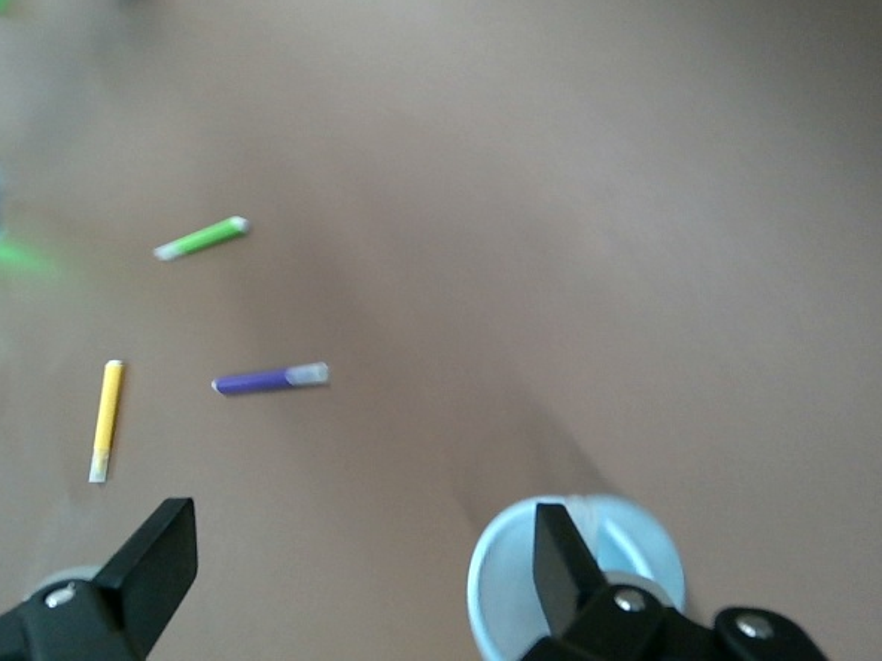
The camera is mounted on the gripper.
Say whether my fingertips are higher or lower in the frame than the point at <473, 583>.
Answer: higher
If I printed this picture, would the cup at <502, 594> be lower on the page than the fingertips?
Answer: yes
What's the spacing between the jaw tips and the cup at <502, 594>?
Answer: 17 centimetres
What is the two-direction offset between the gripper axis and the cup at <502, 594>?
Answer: 6 centimetres right; 10 centimetres down
